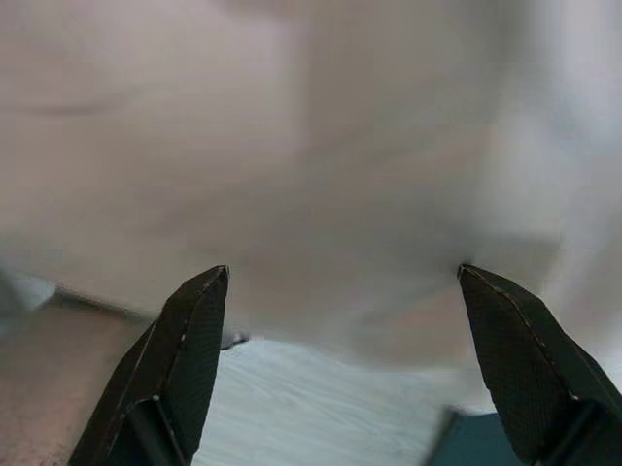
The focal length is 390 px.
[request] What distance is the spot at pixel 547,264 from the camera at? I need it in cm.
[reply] 10.7 centimetres.
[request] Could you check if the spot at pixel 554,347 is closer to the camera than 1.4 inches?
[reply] Nope.
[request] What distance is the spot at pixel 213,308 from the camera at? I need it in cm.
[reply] 9.6 centimetres.
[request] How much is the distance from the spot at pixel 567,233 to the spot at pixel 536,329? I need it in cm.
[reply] 3.6 centimetres.
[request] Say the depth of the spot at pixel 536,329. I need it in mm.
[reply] 80 millimetres.
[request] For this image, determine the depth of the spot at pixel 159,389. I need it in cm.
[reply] 6.7 centimetres.
